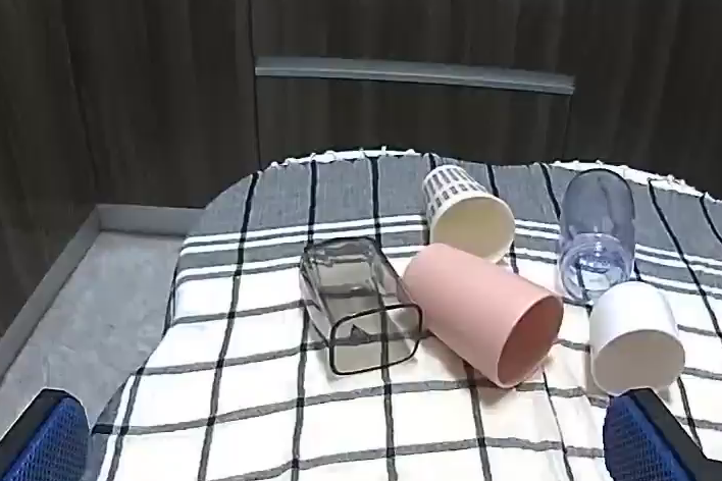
Do you think the pink cup at pixel (503, 323) is narrow enough for the gripper fingers if they open to 100 mm?
Answer:
yes
The white cup at pixel (638, 351): which way does the pink cup at pixel (503, 323) have to move to get there, right or left?
Answer:
right
